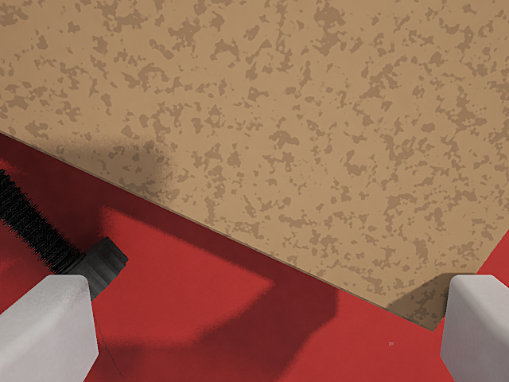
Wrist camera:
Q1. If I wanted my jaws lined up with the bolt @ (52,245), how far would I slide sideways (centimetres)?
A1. 5.5 cm left

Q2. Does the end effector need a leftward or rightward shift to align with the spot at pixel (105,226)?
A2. left

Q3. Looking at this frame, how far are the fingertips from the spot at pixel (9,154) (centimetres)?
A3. ~8.4 cm

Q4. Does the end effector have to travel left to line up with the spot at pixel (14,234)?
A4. yes

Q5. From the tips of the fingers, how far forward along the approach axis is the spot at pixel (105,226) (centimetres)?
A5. ~3.9 cm

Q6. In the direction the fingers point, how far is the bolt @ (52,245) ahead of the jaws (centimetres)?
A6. ~2.4 cm

